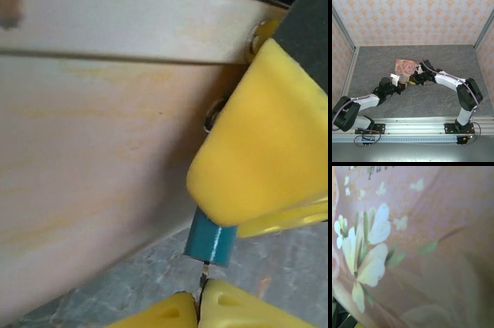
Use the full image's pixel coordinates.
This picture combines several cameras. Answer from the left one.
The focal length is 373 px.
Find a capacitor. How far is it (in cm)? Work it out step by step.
Position in the image: (211, 243)
Endpoints: (189, 232), (233, 244)
Size in pixels = sqrt((233 - 189)**2 + (244 - 232)**2) = 46 px
Actual size ~ 1.1 cm
Distance = focal length * actual size / size in pixels = 373 * 1.1 / 46 = 8.9 cm
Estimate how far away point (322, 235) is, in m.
0.28
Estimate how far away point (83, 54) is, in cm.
6.4
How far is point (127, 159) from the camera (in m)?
0.09
